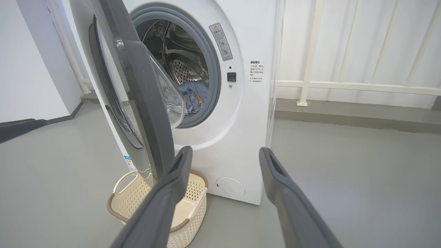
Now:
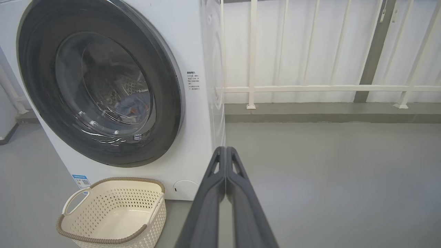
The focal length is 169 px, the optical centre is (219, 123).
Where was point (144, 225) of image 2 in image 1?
[187, 219]
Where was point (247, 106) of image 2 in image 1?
[298, 103]
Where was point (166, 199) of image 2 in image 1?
[207, 194]
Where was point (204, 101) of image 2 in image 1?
[265, 96]
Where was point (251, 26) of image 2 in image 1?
[314, 11]
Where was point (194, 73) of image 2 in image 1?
[258, 63]
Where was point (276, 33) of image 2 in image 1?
[343, 20]
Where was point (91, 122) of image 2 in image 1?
hidden
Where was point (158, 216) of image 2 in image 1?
[199, 211]
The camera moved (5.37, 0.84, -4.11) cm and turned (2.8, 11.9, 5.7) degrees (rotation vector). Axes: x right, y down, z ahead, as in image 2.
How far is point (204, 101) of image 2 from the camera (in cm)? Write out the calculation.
Match in image 1: (265, 96)
Lens distortion: small
With the camera's turn undone = (265, 96) rotated by (-2.8, -11.9, -5.7) degrees = (226, 103)
Parallax in x = 226 - 204 = 22 px
Pixels from centre = 226 - 219 = 7 px
Depth = (focal length · move right - pixels from centre · move ahead) / parallax = (169 · 5.37 - 7 · (-4.11)) / 22 = (907.53 - (-28.77)) / 22 = 936.3 / 22 = 42.6 cm
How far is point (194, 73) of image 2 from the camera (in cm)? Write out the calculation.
Match in image 1: (258, 63)
Lens distortion: small
With the camera's turn undone = (258, 63) rotated by (-2.8, -11.9, -5.7) degrees = (216, 72)
Parallax in x = 216 - 194 = 22 px
Pixels from centre = 216 - 219 = -3 px
Depth = (focal length · move right - pixels from centre · move ahead) / parallax = (169 · 5.37 - (-3) · (-4.11)) / 22 = (907.53 - 12.33) / 22 = 895.2 / 22 = 40.7 cm
